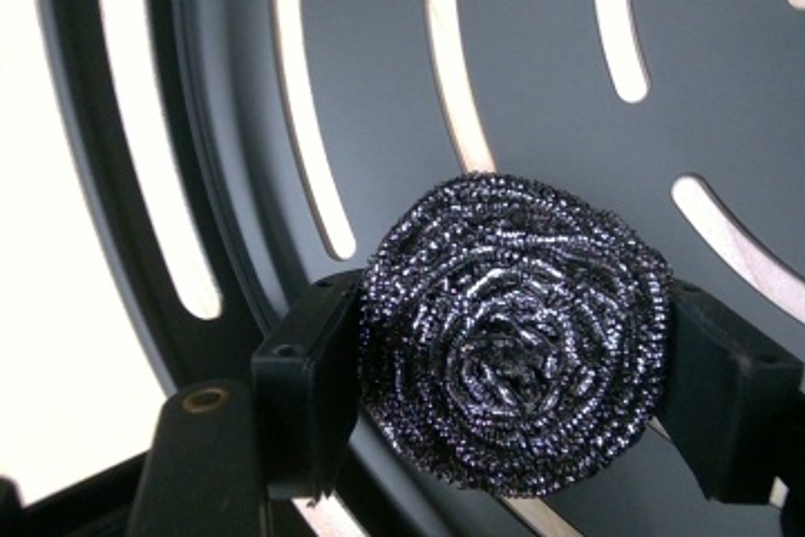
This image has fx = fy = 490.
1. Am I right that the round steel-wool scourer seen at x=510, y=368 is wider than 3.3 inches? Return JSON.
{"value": false}
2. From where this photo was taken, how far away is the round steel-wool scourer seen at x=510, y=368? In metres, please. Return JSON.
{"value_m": 0.067}
